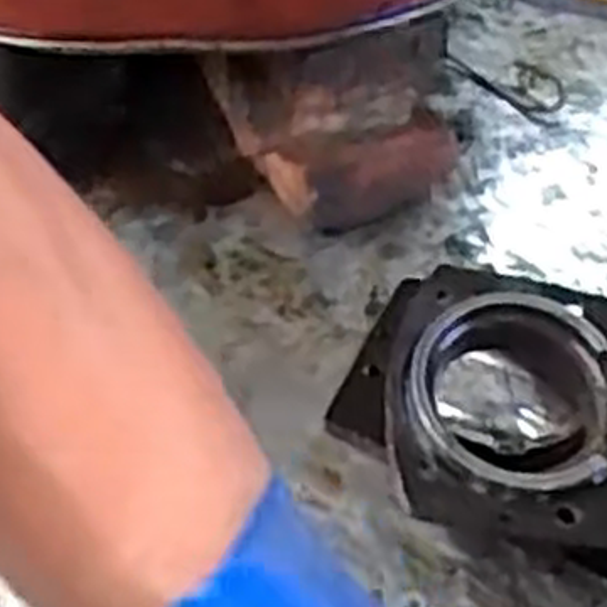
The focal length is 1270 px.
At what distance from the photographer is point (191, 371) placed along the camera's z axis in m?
0.278

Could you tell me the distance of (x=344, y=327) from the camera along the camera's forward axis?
78.8 cm

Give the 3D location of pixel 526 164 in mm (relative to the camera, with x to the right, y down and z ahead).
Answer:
(156, -98, 898)

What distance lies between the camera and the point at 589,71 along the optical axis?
3.158 ft

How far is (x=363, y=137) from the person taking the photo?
0.812 m

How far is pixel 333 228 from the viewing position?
2.744 feet

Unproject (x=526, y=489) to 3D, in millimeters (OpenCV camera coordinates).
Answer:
(113, 93, 677)

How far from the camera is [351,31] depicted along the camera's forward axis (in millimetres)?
692

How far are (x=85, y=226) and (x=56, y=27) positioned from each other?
1.272ft

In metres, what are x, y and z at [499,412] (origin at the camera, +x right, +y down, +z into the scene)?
(0.114, 0.062, 0.765)

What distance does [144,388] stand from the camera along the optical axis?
0.272 meters

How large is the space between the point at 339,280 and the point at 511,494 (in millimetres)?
193

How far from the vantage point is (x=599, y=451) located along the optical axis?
2.270 ft

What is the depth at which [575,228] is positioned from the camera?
869 mm
